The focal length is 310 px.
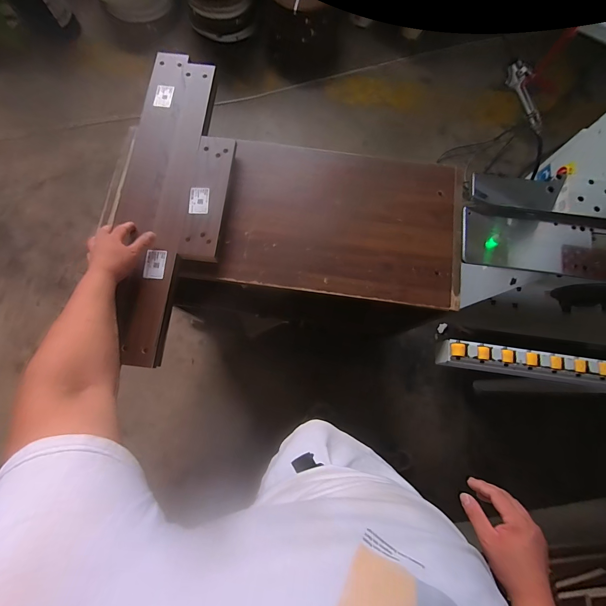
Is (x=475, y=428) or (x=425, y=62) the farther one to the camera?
(x=425, y=62)

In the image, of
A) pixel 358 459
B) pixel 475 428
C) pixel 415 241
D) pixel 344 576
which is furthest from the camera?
pixel 475 428

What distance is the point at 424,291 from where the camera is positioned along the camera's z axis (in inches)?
25.35

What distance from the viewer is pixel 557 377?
0.619m

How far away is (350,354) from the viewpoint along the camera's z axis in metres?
1.305

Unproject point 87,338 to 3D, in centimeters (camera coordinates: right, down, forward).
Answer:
(-28.9, 4.8, 40.9)

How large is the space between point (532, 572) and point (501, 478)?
100.7 cm

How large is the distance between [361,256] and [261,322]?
78.9 centimetres

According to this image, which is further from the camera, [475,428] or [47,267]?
[47,267]

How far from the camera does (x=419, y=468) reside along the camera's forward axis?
1.402 metres

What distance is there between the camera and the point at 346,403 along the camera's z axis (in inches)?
50.66

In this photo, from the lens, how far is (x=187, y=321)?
1476 mm

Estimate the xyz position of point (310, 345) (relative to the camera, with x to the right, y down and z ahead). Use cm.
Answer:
(3.5, 18.7, 134.5)

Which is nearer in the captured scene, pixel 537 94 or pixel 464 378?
pixel 464 378

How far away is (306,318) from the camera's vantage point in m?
1.343

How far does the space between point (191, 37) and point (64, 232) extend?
1346mm

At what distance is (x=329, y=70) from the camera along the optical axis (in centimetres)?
165.8

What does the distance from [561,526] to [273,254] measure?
1.286 m

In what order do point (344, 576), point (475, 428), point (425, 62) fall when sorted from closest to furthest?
point (344, 576) < point (475, 428) < point (425, 62)

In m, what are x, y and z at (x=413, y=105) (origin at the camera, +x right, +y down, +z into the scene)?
(0.570, -1.014, 1.570)

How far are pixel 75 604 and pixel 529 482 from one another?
1.444 metres

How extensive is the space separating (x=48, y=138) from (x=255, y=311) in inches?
57.91

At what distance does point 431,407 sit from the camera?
1433 mm
